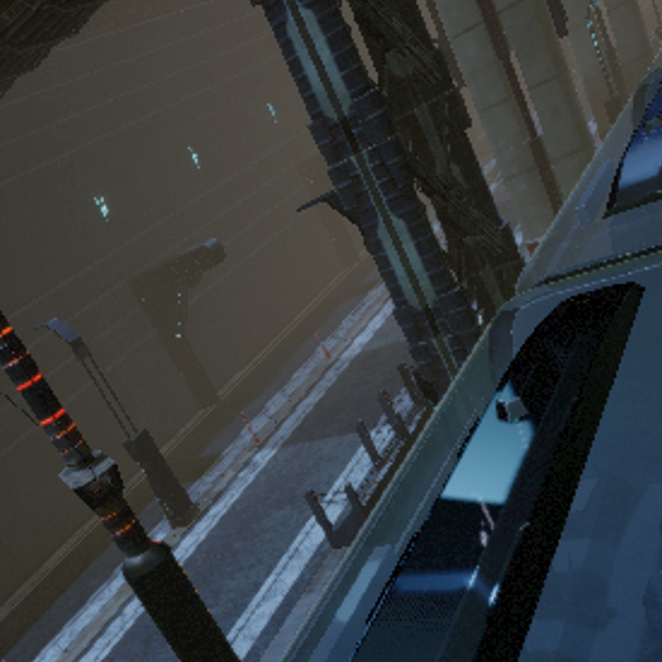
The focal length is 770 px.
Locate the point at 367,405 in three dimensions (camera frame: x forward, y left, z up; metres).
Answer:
(19.49, -0.80, -1.97)

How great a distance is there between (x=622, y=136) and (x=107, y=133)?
16.5 meters

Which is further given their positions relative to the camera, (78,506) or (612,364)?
(78,506)

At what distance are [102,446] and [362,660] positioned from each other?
20.5 meters

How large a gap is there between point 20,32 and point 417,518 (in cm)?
1077

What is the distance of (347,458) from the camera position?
17.1 meters

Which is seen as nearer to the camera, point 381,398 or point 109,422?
point 381,398

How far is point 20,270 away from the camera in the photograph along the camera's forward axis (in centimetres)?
2133

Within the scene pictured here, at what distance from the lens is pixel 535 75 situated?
64.8ft

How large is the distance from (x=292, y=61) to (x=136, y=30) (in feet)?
61.7

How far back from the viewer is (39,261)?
21984mm

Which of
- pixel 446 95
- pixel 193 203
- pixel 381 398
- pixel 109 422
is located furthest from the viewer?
pixel 193 203

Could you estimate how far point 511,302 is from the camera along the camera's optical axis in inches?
546

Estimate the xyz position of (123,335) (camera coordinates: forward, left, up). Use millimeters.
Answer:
(23620, 6541, -220)

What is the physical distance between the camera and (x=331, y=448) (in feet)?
59.1

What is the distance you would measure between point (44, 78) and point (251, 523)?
15632 millimetres

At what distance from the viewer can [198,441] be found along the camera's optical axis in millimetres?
22745

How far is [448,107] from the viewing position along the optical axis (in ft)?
43.6

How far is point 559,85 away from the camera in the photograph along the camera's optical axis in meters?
19.6

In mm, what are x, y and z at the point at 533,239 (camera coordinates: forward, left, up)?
(21362, -5026, 2163)

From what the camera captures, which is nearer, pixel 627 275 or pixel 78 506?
pixel 627 275

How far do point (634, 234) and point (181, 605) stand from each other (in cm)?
665

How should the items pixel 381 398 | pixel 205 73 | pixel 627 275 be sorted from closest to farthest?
1. pixel 627 275
2. pixel 381 398
3. pixel 205 73
